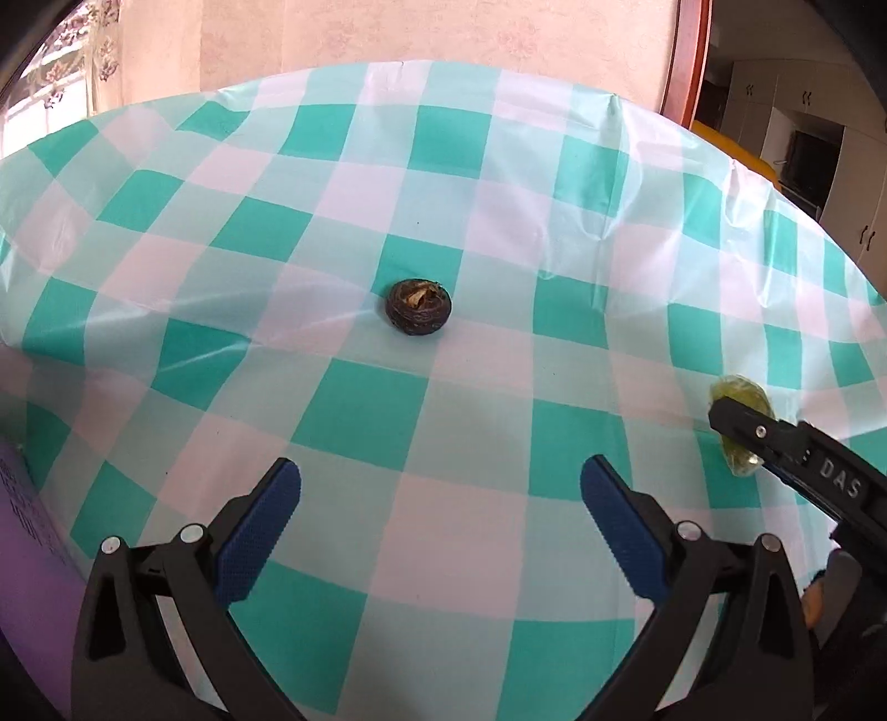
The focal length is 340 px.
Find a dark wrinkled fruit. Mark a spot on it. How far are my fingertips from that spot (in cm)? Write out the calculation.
Where the fingertips would meet: pixel (441, 454), depth ≈ 13.1 cm
Dark wrinkled fruit: pixel (417, 306), depth ≈ 19.7 cm
Forward = object depth - fingertip depth = 19.7 - 13.1 = 6.6 cm
Right of the fingertips ≈ -1.4 cm
Down from the fingertips ≈ -6.9 cm
Straight-line distance = sqrt(forward^2 + right^2 + down^2) = sqrt(6.6^2 + (-1.4)^2 + (-6.9)^2) = 9.7 cm
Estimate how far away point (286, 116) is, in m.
0.221
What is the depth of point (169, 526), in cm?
10.8
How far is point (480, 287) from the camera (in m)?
0.237
